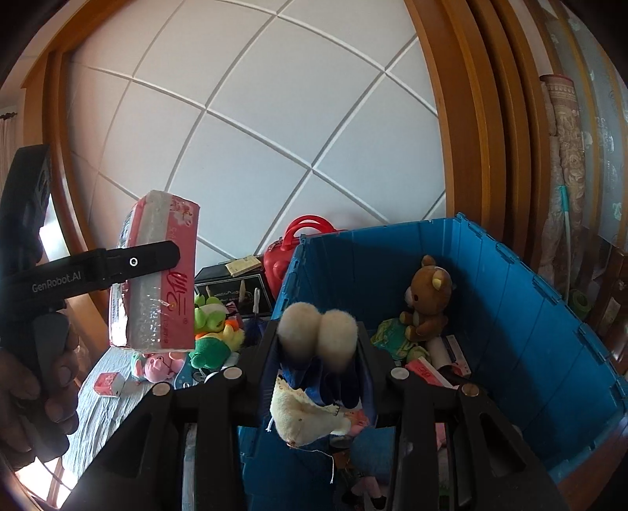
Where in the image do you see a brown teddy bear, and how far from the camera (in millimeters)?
(428,303), 477 millimeters

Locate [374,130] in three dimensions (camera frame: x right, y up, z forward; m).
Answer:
(0.194, 0.432, 0.667)

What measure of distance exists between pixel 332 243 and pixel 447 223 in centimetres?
29.4

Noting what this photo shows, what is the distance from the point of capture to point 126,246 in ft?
0.44

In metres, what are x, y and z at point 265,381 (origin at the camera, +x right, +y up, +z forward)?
(-0.018, -0.043, 0.081)

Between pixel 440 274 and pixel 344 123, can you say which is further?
pixel 344 123

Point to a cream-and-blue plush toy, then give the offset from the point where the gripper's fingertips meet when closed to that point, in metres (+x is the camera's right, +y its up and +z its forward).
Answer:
(314, 393), offset (-0.001, -0.019, -0.034)

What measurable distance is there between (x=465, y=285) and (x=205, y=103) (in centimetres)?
93.5

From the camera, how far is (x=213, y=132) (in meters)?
0.66

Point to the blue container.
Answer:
[530, 322]

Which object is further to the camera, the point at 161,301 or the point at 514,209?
the point at 514,209

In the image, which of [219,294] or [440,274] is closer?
[440,274]

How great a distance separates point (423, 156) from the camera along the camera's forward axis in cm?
69.8

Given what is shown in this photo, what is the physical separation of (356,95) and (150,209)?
2.395ft

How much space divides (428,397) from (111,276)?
0.15 m

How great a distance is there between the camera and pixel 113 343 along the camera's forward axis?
0.13 m

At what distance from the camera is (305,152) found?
2.314 ft

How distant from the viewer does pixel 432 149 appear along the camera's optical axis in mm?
686

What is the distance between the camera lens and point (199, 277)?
793mm

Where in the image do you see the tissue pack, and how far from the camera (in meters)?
[157, 275], 0.133 meters

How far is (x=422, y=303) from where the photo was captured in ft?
1.60
